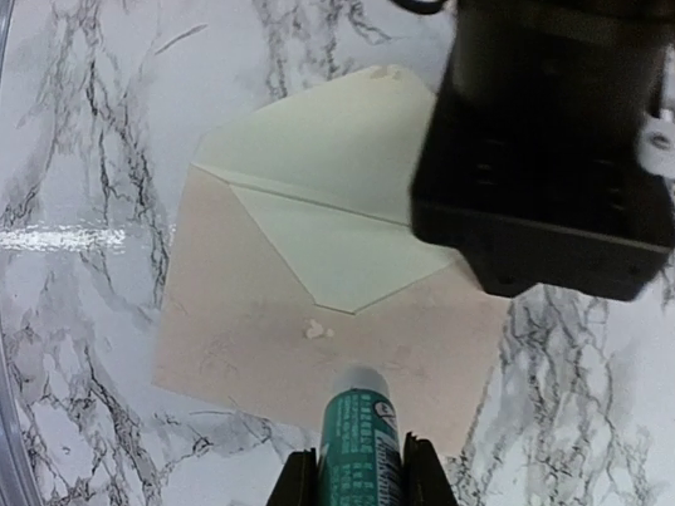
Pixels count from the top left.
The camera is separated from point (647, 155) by 0.09 metres.
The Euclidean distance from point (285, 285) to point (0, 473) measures 0.26 metres.
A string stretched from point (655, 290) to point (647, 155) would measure 0.15 metres.
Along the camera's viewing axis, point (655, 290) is 0.19 metres out.
